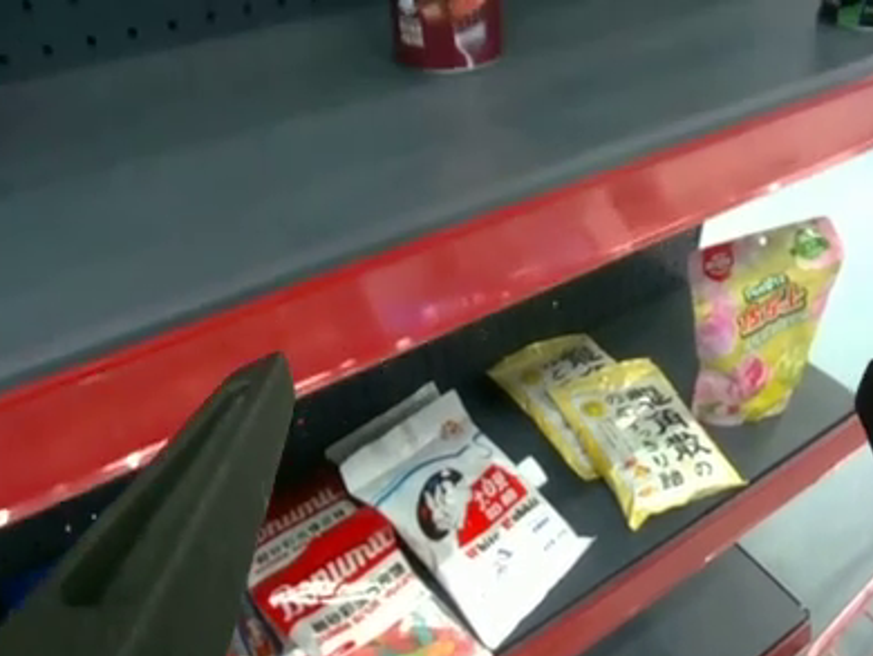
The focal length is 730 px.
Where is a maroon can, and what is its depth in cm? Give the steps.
Pixel: (460, 41)
Edges: (395, 35), (502, 35)
Size in the image = 502 - 395 = 107 px
Physical size: about 6.2 cm
Distance from the camera = focal length * physical size / size in the image = 730 * 6.2 / 107 = 42.3 cm
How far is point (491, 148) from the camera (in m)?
0.347
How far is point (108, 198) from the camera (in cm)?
33.0
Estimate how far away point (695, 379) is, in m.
0.820
